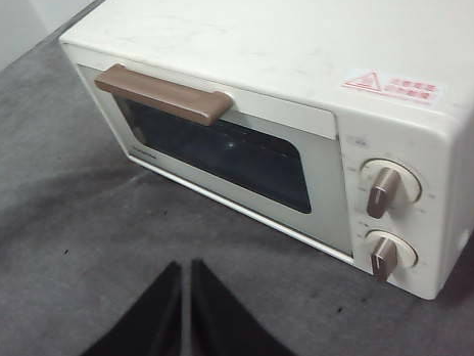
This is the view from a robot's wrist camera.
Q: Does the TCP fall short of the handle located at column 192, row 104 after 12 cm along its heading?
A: yes
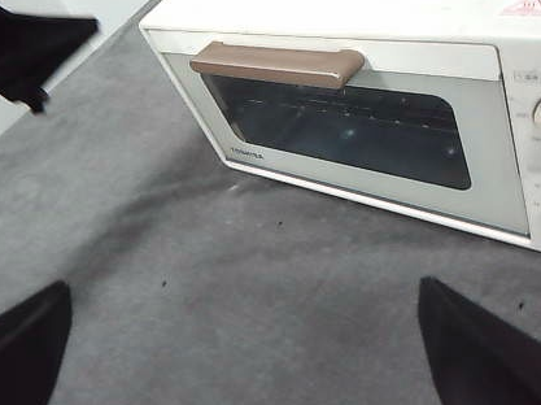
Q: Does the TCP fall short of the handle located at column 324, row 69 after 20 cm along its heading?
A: yes
